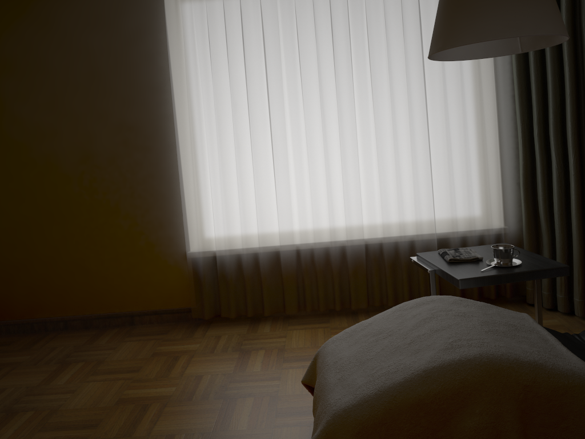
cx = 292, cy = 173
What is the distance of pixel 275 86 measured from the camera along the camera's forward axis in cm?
318

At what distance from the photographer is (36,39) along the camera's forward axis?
3.33 meters

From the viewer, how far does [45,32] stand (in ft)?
10.9

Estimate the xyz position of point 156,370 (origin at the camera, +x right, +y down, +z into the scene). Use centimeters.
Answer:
(-73, 105, 271)

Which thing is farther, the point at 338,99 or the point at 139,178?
the point at 139,178

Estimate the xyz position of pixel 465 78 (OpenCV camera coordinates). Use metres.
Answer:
(1.08, -0.60, 3.15)

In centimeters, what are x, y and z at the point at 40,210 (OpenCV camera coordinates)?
(-171, 24, 342)

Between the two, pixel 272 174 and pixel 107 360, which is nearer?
pixel 107 360

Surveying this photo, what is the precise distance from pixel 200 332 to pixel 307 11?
2137mm

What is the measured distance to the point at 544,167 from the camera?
9.74ft

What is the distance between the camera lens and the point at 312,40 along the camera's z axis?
319cm

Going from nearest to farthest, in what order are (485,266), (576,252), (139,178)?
1. (485,266)
2. (576,252)
3. (139,178)

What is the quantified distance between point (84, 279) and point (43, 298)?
317 millimetres

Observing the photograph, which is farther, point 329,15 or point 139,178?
point 139,178

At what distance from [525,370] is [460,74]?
2.12 m

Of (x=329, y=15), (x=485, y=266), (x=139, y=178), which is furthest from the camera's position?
(x=139, y=178)

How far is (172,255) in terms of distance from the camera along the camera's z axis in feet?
11.1

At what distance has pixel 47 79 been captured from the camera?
3349 mm

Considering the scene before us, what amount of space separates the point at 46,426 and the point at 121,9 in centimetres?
243

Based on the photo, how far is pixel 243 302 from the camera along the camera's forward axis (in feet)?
10.9

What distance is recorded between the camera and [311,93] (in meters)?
3.20

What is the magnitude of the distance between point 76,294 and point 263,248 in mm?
1346

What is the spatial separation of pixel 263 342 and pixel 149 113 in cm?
163
